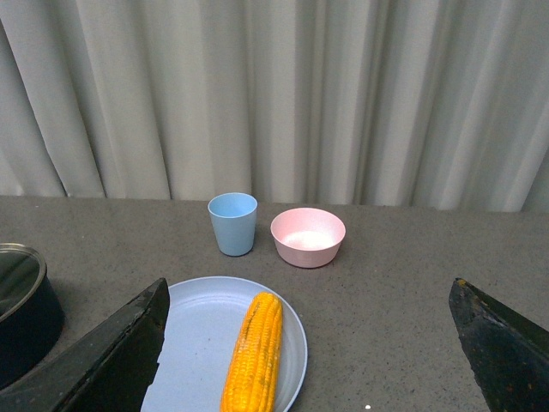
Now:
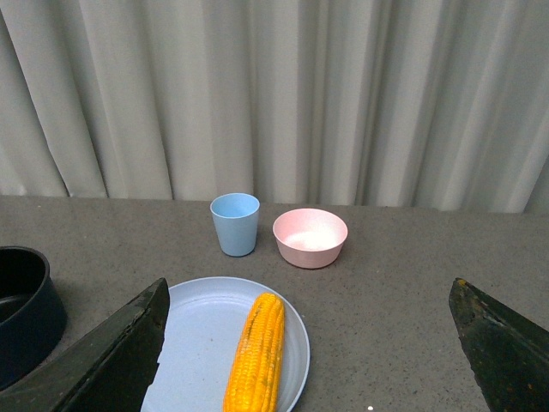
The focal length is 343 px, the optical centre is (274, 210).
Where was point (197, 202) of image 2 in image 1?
[195, 202]
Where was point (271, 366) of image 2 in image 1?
[268, 365]
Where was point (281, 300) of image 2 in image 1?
[279, 300]
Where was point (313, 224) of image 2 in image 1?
[311, 223]
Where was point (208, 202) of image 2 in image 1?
[205, 202]
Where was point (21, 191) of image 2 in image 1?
[19, 192]
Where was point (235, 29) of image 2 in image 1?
[232, 29]
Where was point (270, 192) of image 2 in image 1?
[268, 192]
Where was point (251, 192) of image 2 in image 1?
[249, 192]
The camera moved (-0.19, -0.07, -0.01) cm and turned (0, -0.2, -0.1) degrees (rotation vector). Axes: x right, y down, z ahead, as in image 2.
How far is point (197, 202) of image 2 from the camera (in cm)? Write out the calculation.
Match in image 1: (195, 202)
Lens distortion: small
With the camera's turn undone = (195, 202) rotated by (0, 0.2, 0.1) degrees = (196, 202)
Shift in x = 196 − 197 = -1 px, too small to triangulate
Estimated depth ≈ 71.4 cm
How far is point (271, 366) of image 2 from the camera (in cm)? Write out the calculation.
Match in image 1: (268, 365)
Lens distortion: small
With the camera's turn undone = (268, 365) rotated by (0, 0.2, 0.1) degrees = (269, 365)
Shift in x = 269 − 271 = -2 px, too small to triangulate
Estimated depth ≈ 33.8 cm
